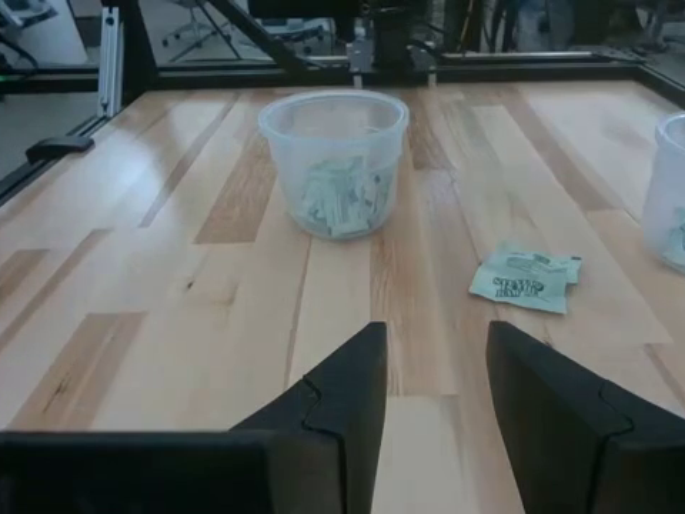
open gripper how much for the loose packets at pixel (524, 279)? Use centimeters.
roughly 6.2 centimeters
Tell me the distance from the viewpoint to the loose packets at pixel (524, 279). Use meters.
roughly 0.312 meters
